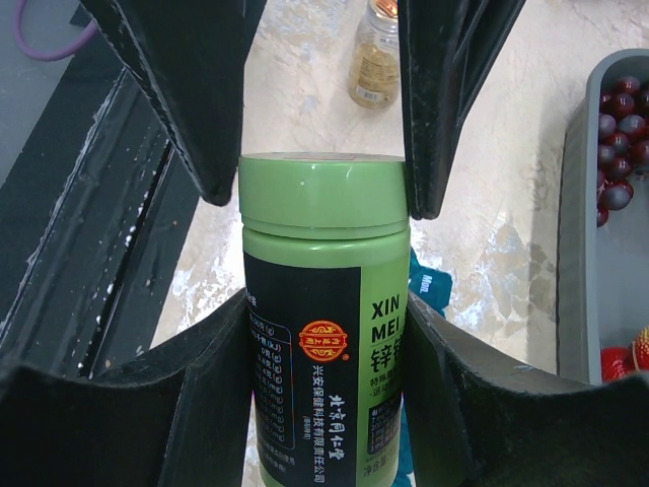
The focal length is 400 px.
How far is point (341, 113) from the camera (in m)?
0.373
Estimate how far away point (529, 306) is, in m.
0.327
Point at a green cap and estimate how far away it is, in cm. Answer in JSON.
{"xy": [300, 195], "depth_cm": 9.4}
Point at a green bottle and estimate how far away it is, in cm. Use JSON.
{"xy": [326, 215], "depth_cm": 9.4}
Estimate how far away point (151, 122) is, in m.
0.351
